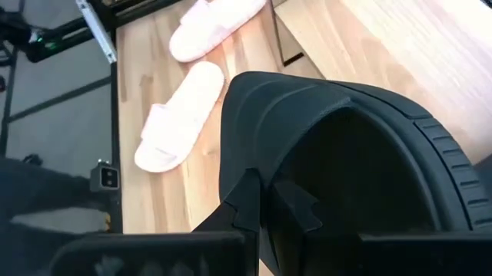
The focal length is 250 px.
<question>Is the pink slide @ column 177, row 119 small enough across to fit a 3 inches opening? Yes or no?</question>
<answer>No</answer>
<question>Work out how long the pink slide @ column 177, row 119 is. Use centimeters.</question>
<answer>Approximately 24.4 centimeters</answer>
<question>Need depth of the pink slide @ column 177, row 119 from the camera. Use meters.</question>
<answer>Approximately 0.454 meters</answer>
